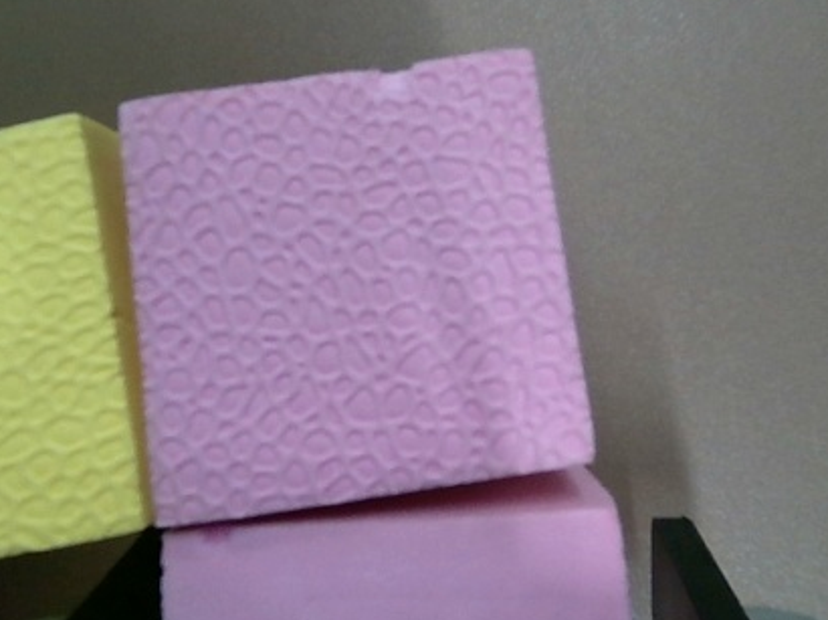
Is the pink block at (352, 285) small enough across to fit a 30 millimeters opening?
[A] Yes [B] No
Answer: [B] No
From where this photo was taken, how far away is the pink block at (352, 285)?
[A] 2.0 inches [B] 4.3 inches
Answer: [B] 4.3 inches
